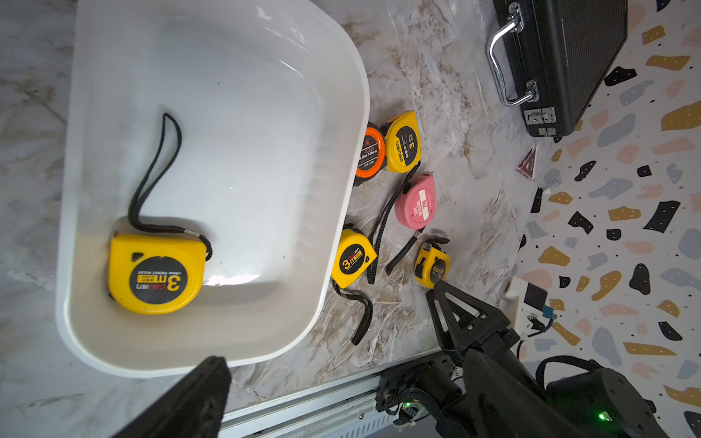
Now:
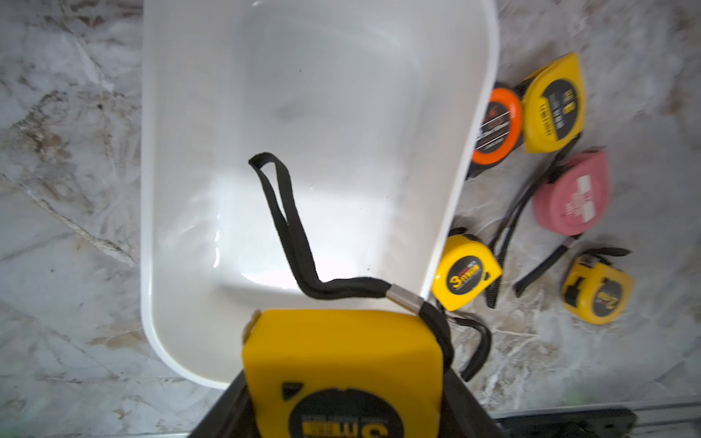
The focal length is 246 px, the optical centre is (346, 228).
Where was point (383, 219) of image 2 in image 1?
[290, 216]
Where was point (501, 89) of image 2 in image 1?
[372, 128]
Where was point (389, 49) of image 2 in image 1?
[295, 81]
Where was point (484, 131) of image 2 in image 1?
[362, 155]
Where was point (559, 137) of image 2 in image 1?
[407, 163]
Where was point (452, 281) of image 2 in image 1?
[344, 264]
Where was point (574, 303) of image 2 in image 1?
[420, 276]
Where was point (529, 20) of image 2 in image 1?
[389, 83]
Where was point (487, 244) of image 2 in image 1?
[367, 236]
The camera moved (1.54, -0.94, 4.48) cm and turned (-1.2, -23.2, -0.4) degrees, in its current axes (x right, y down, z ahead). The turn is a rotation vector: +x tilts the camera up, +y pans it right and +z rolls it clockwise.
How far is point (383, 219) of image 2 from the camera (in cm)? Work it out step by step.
Match in image 1: (290, 216)
Lens distortion: small
Without the rotation = (290, 216) rotated by (1.2, 23.2, 0.4) degrees = (391, 211)
Shift in x = 391 − 383 = 8 px, too small to triangulate
Depth ≈ 20.9 cm
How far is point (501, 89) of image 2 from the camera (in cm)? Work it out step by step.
Match in image 1: (372, 128)
Lens distortion: small, but non-square pixels can throw off triangulation
Depth ≈ 15.8 cm
